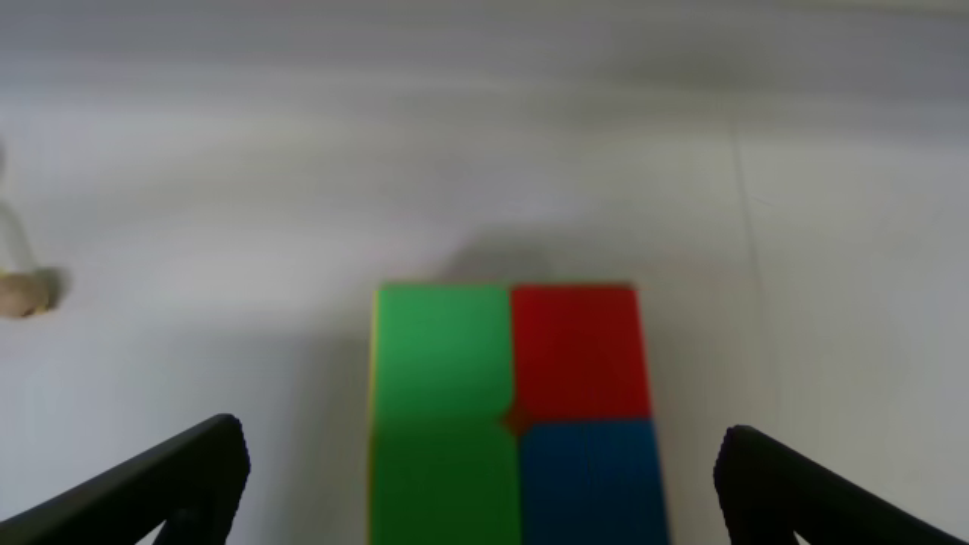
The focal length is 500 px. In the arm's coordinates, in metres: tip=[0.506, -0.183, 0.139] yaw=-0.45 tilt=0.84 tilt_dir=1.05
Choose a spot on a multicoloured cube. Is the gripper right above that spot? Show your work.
Multicoloured cube: pixel (517, 460)
Going straight down, the gripper lands at: (483, 429)
Error right in the image ≈ 0.005 m
Error up in the image ≈ -0.005 m
Image right, in the arm's axes = (cos(yaw), sin(yaw)) = (cos(-0.45), sin(-0.45)) = (0.900, -0.435)
Image up, in the arm's axes = (-sin(yaw), cos(yaw)) = (0.435, 0.900)
Move = error right × image right + error up × image up = 0.005 × (0.900, -0.435) + (-0.005) × (0.435, 0.900) = (0.002, -0.007) m
Goal = tip + move = (0.506, -0.183) + (0.002, -0.007) = (0.508, -0.190) m
Distance to move = √(0.002² + (-0.007)²) = 0.007 m
Lined up (within 0.02 m)? 0.007 < 0.02, so yes
